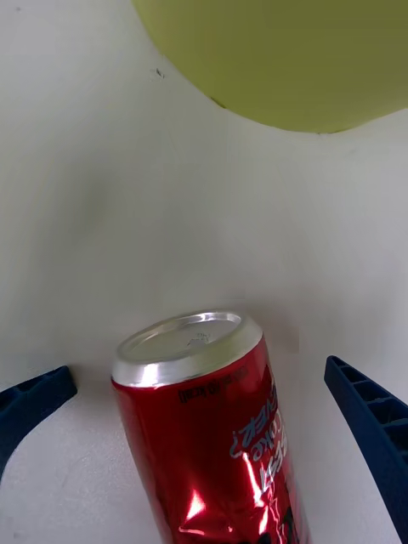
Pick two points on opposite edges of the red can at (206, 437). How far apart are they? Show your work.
Physical span ~ 4.8 cm
Edge pixels: (132, 454), (282, 420)
Span in the image = sqrt((282 - 132)**2 + (454 - 420)**2) = 154 px
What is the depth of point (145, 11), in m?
0.117
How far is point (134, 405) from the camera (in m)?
0.093
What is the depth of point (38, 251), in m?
0.128
